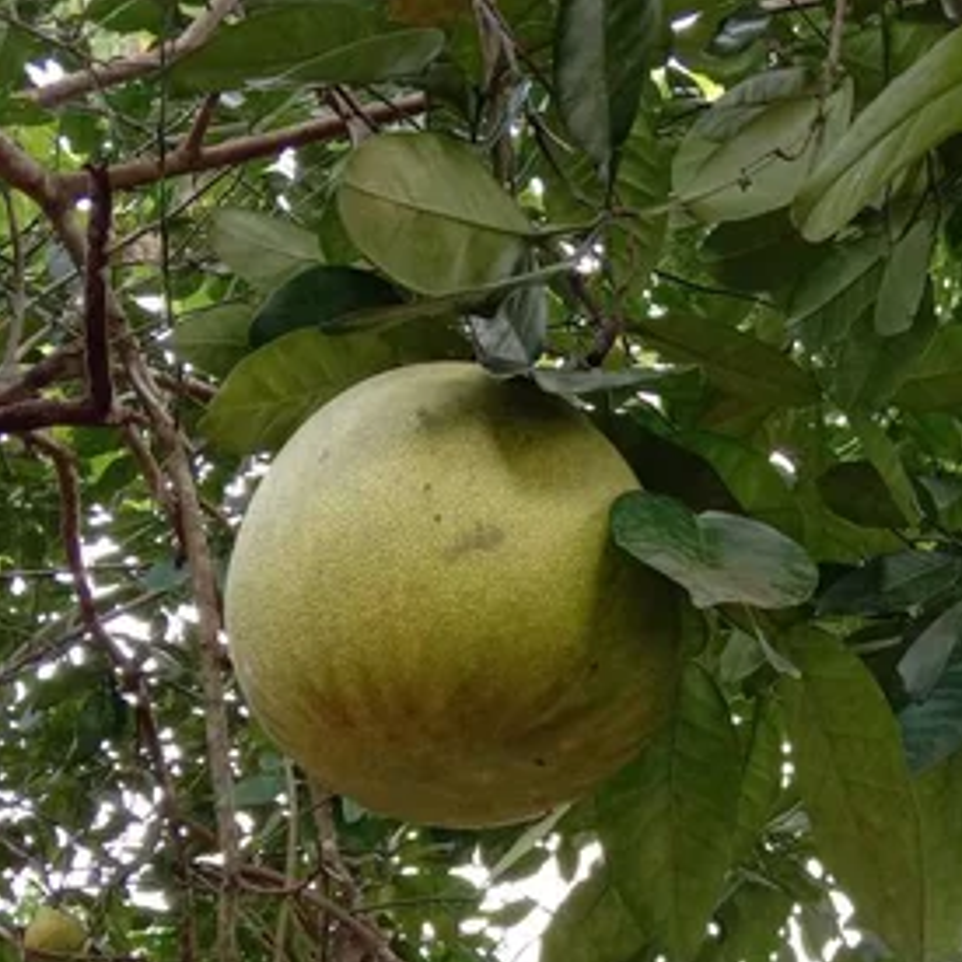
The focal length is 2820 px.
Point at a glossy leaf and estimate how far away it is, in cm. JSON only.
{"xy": [855, 785], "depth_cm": 97.9}
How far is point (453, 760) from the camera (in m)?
0.92
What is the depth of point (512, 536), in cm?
90.0
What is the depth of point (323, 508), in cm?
89.9
